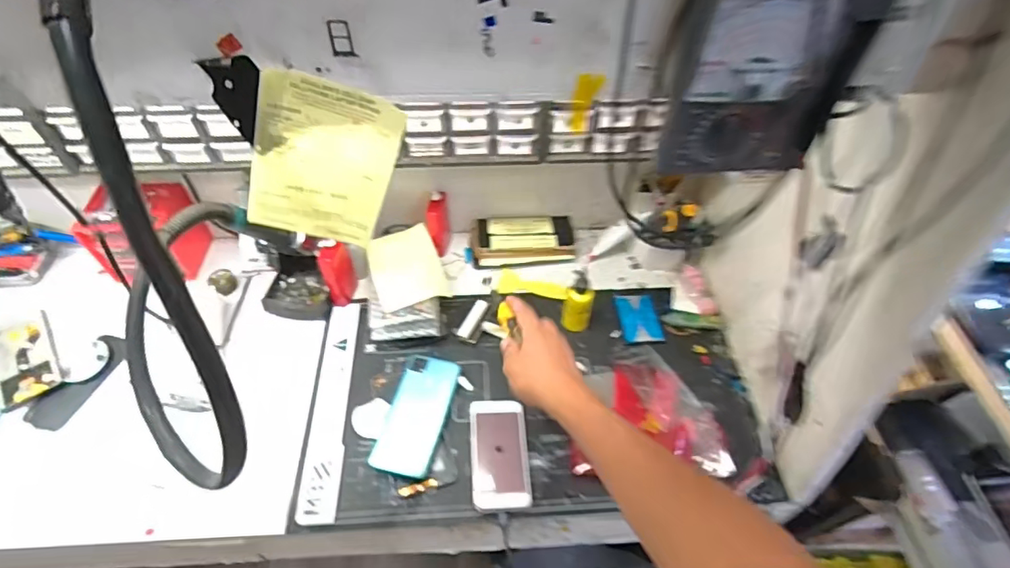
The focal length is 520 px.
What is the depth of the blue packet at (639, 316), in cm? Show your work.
Opposite edges: (614, 296), (664, 340)
Real size across the line of sight ≈ 10.1 cm
Size in pixels = √((664 − 614)² + (340 − 296)²) = 67 px
Distance = focal length × real size / size in pixels = 520 × 10.1 / 67 = 78.4 cm
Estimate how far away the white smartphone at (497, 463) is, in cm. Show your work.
Opposite edges: (494, 400), (503, 511)
Real size across the line of sight ≈ 13.9 cm
Size in pixels = √((503 − 494)² + (511 − 400)²) = 111 px
Distance = focal length × real size / size in pixels = 520 × 13.9 / 111 = 65.1 cm
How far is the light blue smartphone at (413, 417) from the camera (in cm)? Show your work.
Opposite edges: (435, 357), (396, 475)
Real size across the line of sight ≈ 16.4 cm
Size in pixels = √((435 − 396)² + (475 − 357)²) = 124 px
Distance = focal length × real size / size in pixels = 520 × 16.4 / 124 = 68.8 cm
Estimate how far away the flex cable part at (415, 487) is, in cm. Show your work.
Opposite edges: (398, 495), (437, 481)
Real size across the line of sight ≈ 5.0 cm
Size in pixels = √((437 − 398)² + (495 − 481)²) = 41 px
Distance = focal length × real size / size in pixels = 520 × 5.0 / 41 = 63.4 cm
